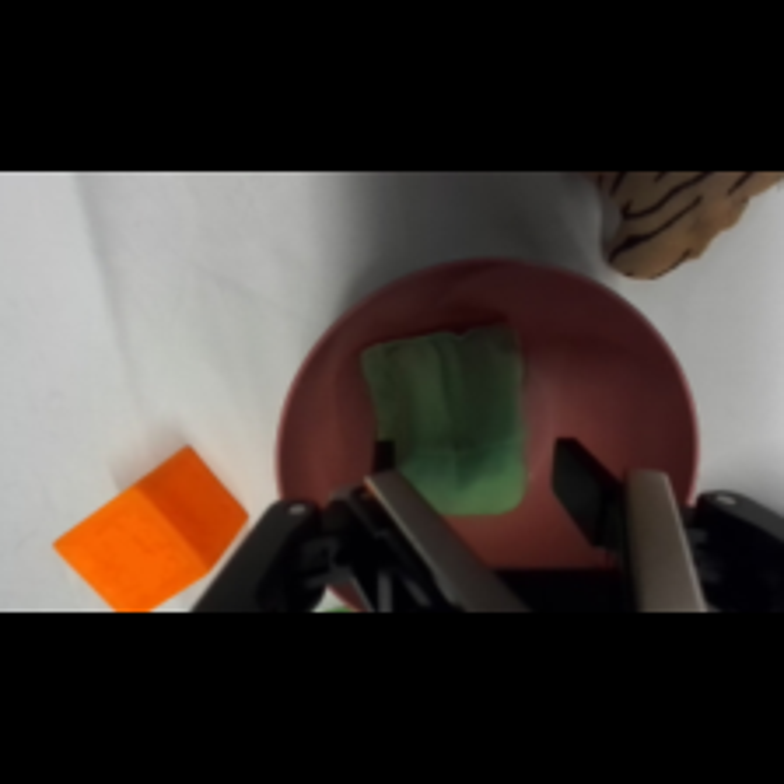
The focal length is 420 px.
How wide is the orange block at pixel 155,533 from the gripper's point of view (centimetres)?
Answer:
about 5.2 centimetres
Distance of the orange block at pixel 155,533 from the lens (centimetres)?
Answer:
about 20.2 centimetres
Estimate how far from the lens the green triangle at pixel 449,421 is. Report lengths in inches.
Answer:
about 7.5 inches
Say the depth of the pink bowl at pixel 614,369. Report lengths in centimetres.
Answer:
about 19.4 centimetres
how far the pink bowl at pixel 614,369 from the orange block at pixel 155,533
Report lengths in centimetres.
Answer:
about 22.9 centimetres
